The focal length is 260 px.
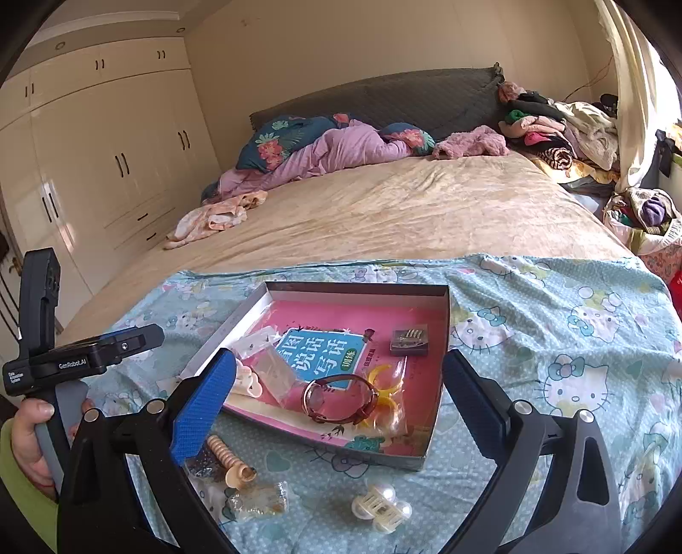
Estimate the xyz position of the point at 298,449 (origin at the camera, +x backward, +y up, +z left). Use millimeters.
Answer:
(-216, -167, 40)

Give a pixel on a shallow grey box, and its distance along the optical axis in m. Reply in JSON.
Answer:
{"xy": [446, 341], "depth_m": 0.264}

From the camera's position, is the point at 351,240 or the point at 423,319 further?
the point at 351,240

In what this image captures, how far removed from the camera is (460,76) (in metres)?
1.314

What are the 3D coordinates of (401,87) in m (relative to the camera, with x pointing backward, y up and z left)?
(-1.516, 1.427, -0.461)

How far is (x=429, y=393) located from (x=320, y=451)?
0.123 m

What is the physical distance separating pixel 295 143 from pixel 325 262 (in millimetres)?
1133

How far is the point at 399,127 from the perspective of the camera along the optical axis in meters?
1.303

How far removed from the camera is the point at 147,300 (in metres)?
0.575

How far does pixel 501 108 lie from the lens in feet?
4.249

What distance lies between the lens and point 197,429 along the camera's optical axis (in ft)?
0.231

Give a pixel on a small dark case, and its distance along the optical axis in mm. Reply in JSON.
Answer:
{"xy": [408, 340], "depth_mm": 277}

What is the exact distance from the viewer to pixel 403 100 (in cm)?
155.5

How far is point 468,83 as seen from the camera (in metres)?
1.305

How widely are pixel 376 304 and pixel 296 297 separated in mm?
136

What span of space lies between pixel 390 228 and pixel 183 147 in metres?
2.652

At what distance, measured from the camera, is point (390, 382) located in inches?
9.58

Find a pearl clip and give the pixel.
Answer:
(382,507)

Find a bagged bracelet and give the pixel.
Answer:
(258,501)

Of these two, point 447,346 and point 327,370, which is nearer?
point 447,346

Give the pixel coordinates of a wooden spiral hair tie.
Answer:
(226,456)

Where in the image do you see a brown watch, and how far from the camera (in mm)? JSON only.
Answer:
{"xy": [339, 399], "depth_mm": 259}

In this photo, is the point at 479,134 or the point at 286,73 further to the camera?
the point at 286,73
